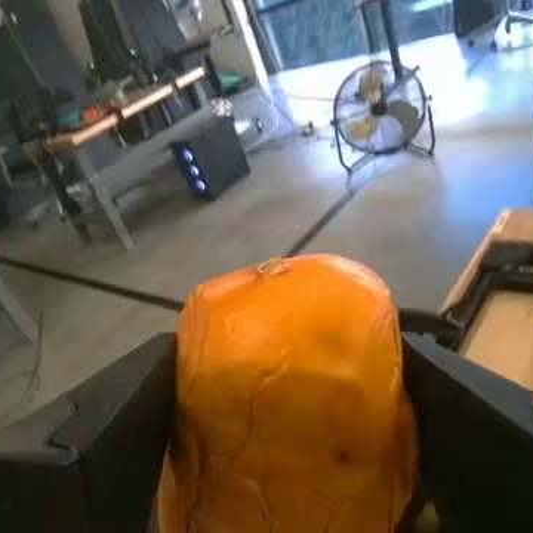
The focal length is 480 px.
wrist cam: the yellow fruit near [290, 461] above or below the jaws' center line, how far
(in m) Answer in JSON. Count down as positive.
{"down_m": 0.006}
